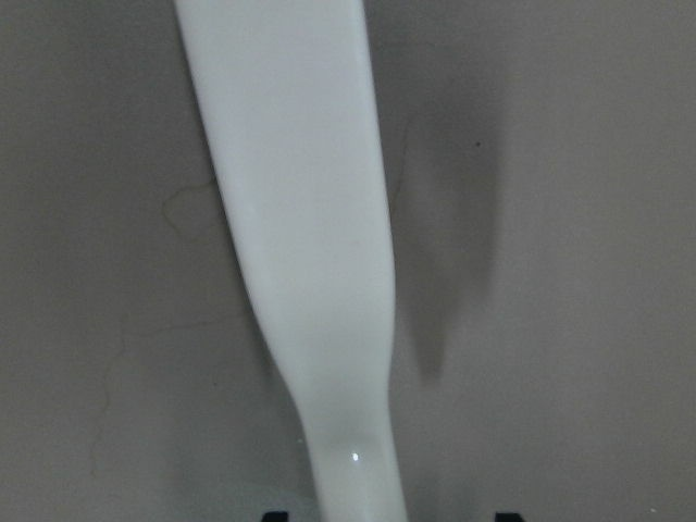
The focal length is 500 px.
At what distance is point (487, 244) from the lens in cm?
18.4

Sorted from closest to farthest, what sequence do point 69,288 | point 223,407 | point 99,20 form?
point 99,20
point 69,288
point 223,407

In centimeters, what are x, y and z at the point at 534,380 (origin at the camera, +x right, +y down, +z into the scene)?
(7.6, 4.9, 20.6)

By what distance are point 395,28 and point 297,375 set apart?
0.116 m

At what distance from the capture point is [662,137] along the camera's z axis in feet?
0.591

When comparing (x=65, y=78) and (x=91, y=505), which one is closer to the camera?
(x=65, y=78)

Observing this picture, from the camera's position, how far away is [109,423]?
0.618ft

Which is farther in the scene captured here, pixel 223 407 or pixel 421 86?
pixel 223 407

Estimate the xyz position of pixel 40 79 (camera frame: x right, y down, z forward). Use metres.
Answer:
(-0.092, -0.054, 0.150)

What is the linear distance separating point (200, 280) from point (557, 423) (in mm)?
159

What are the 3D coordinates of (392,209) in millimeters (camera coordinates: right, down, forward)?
(15, -17, 176)

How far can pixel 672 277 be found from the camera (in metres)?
0.199

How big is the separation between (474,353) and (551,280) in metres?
0.041

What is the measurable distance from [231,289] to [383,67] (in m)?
0.091

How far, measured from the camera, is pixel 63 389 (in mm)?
182

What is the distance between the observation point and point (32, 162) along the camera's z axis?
0.157m

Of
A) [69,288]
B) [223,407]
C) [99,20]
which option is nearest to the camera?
[99,20]

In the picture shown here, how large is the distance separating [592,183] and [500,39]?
0.062 m

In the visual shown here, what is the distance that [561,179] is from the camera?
18.0 cm

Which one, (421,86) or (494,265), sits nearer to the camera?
(421,86)

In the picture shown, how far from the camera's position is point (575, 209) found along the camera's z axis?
184mm

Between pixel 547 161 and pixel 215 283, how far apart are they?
0.408ft

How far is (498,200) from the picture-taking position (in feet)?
0.589
